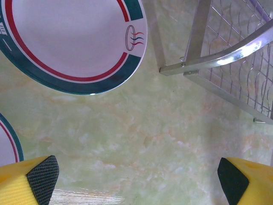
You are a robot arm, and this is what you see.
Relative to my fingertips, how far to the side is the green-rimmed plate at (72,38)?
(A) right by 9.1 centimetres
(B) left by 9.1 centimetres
B
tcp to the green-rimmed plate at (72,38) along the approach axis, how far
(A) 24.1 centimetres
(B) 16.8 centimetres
B
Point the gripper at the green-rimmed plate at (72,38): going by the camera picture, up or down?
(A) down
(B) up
B
